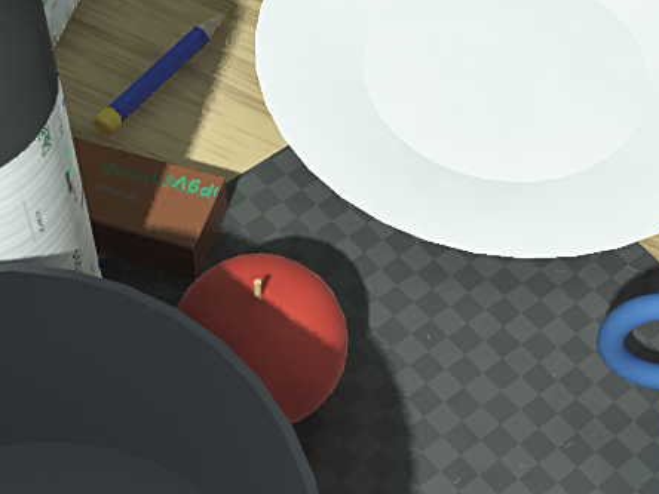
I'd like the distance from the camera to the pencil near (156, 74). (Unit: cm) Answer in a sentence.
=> From the viewpoint of this photo, the pencil near (156, 74) is 58.5cm away.
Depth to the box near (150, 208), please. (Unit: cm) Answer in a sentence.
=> The distance between the lens and the box near (150, 208) is 52.6cm.
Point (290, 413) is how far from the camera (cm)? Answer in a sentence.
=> The z-distance from the camera to point (290, 413) is 46.6cm.
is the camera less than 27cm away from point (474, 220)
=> No
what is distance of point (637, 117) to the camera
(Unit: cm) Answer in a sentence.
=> The estimated depth of point (637, 117) from the camera is 58.6cm.
